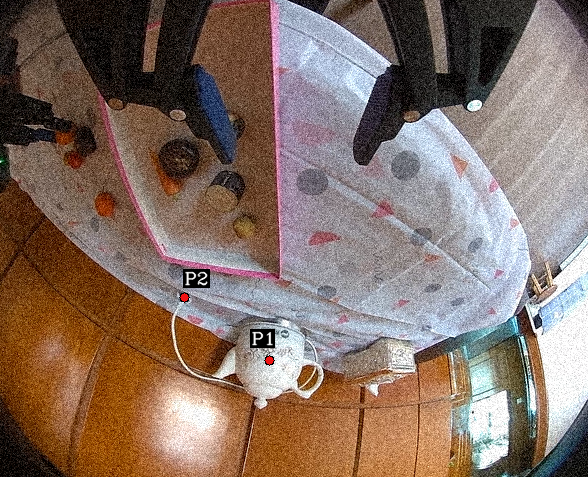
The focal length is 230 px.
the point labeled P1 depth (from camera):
396 mm
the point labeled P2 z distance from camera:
417 mm
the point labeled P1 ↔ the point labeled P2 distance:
211 mm
